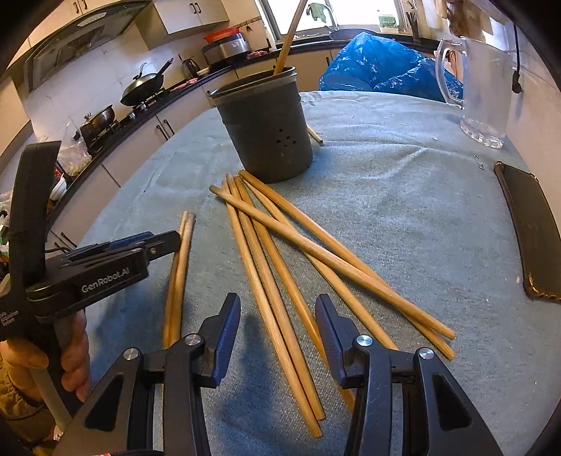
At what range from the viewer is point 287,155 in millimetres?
185

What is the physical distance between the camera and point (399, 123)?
22.1 cm

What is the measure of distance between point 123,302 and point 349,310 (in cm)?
20.9

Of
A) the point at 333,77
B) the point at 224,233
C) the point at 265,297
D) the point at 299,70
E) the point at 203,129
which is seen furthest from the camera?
the point at 299,70

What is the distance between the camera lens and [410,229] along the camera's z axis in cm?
13.7

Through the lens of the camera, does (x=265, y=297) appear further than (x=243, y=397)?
Yes

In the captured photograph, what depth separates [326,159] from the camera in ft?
0.682

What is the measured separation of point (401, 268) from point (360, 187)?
0.083 metres

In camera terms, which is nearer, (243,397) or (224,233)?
(243,397)

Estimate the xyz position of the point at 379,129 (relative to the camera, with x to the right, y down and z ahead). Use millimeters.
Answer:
(130, -142, 222)

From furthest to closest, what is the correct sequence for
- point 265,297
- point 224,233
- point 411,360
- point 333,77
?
point 333,77 > point 224,233 > point 265,297 > point 411,360

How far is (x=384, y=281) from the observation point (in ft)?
0.388

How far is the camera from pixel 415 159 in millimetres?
175

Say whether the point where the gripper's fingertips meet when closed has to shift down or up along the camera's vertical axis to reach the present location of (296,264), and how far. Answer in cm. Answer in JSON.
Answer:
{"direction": "up", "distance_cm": 2.2}

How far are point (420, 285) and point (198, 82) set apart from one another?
1477 mm

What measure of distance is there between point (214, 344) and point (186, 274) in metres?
0.109

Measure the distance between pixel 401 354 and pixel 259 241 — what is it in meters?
0.129

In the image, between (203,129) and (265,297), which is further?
(203,129)

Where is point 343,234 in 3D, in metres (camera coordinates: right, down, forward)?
(0.049, -0.006, 0.152)

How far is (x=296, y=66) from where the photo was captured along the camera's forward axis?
3.372ft

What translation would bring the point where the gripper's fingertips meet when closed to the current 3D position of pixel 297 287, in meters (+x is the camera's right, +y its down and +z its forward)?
(0.012, -0.008, 0.007)

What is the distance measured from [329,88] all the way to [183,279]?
2.018 feet

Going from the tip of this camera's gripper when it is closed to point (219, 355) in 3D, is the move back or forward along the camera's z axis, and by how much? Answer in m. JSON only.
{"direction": "back", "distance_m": 0.056}

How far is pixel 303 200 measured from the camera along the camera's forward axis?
0.184 meters

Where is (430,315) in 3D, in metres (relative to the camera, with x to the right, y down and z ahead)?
(0.089, 0.042, 0.096)

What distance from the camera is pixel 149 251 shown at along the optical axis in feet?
0.484

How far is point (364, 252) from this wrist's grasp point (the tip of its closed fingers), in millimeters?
66
